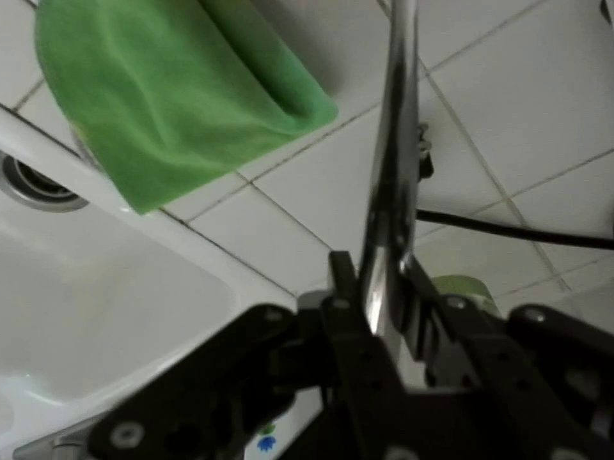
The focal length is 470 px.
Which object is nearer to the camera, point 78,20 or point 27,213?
point 78,20

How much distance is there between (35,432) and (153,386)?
2.046 feet

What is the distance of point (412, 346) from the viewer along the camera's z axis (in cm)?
14.7

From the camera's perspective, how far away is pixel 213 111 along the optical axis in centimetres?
19.8

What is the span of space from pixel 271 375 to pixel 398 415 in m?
0.04

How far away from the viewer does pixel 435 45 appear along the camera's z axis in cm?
21.4

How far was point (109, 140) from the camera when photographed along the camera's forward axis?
0.23 m

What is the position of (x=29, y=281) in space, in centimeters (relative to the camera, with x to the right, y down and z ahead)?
(-35.9, 6.7, 59.3)

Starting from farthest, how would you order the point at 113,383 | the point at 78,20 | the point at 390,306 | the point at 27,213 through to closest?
the point at 27,213 > the point at 113,383 > the point at 78,20 > the point at 390,306

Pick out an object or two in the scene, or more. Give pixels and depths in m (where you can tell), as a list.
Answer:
- metal spoon (400, 115)
- sink (70, 268): 0.617 m

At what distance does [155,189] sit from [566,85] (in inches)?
8.52

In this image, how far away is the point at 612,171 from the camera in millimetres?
281

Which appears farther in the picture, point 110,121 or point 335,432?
point 110,121

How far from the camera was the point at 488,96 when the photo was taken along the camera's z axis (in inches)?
9.32

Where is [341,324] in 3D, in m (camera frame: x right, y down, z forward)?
(0.008, 0.024, 0.117)

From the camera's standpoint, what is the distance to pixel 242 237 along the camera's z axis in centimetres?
31.4

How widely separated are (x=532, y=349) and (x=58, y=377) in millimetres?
572

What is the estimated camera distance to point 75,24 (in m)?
0.19
